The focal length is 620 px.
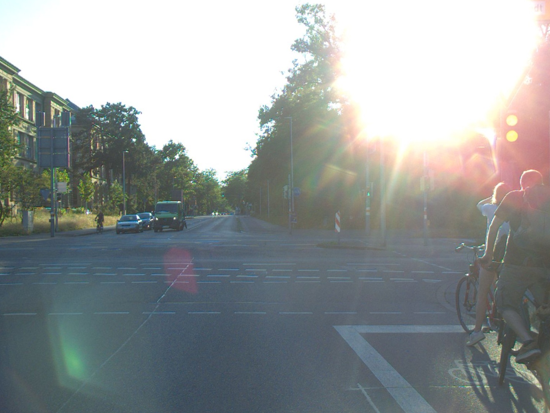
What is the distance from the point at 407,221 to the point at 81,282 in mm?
33368

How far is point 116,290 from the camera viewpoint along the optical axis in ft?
39.4

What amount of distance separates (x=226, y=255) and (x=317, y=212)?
27.1 m

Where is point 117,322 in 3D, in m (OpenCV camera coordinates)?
(-2.17, 1.52, 8.45)

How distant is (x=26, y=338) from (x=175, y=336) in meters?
1.85

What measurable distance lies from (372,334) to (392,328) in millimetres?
528

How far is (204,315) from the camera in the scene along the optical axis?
909 cm

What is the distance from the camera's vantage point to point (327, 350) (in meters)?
6.96

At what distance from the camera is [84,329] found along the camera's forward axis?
26.0 ft

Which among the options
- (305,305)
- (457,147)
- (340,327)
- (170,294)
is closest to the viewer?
(340,327)

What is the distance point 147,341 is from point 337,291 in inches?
208

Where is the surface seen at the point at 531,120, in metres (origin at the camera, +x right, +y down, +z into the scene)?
(16.38, -5.20, 39.84)

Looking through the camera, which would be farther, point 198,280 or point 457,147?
point 457,147

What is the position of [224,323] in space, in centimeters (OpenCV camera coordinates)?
(-69, 153, 845)

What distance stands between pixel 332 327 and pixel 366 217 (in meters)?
30.6

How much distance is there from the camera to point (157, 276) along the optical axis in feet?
47.7

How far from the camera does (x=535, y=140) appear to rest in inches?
1611

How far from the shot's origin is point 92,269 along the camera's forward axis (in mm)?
16228

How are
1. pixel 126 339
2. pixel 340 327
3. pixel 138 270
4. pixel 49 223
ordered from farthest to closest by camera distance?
pixel 49 223, pixel 138 270, pixel 340 327, pixel 126 339

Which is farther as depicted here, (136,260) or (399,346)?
(136,260)

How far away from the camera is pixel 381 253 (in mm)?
21658

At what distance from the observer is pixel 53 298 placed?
35.2 ft

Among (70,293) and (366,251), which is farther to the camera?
(366,251)
